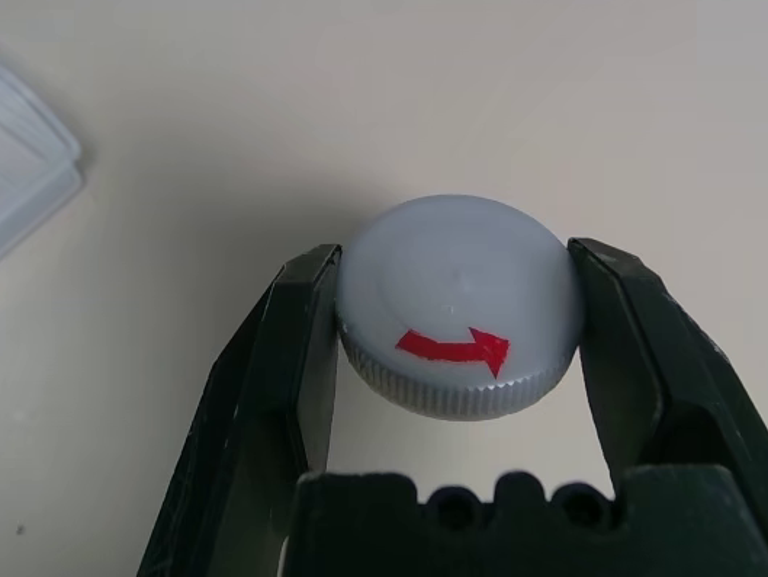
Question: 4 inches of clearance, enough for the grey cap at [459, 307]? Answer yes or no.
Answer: yes

